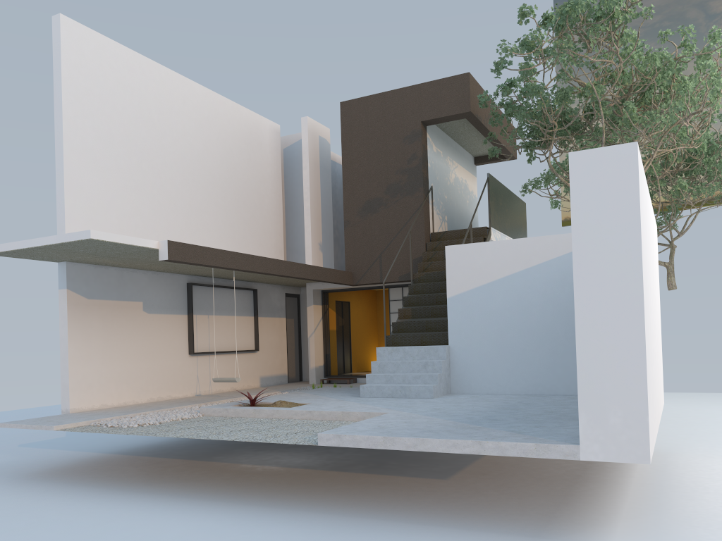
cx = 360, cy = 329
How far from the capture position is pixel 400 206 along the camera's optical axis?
39.8ft

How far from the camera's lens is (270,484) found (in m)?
7.06

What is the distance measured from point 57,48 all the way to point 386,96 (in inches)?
232

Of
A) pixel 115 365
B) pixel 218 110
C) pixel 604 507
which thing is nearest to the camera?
pixel 604 507

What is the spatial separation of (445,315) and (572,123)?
4.00m

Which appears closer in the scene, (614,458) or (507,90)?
(614,458)

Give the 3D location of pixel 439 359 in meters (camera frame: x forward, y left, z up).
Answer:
(9.34, -1.18, -0.46)

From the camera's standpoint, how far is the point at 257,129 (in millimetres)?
13199

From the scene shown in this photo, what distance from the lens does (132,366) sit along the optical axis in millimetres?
9972

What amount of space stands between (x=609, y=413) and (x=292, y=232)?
35.9ft

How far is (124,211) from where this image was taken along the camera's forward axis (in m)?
9.95

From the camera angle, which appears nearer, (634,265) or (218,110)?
(634,265)

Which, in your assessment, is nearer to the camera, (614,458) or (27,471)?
(614,458)

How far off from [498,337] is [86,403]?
242 inches

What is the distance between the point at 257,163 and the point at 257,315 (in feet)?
10.7

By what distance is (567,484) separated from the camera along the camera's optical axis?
21.8ft

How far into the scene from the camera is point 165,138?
35.5ft

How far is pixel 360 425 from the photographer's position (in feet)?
20.5

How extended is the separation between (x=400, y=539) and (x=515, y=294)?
4943 millimetres

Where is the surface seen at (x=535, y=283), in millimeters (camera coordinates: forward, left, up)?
(8847, -2480, 651)

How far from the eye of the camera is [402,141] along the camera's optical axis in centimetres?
1210

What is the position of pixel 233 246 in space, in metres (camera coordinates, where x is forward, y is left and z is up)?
(12.35, 2.54, 1.64)

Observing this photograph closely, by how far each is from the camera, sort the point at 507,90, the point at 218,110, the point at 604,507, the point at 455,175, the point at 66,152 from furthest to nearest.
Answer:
the point at 455,175 → the point at 218,110 → the point at 507,90 → the point at 66,152 → the point at 604,507
